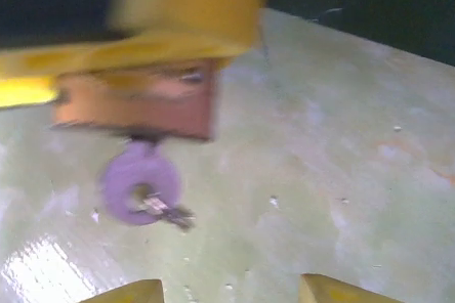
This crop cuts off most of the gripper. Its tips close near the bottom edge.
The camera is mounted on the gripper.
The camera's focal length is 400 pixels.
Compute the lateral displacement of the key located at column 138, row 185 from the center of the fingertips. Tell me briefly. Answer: 0.018m left, more or less.
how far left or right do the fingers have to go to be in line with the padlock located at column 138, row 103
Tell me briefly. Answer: 0.017m left, roughly.
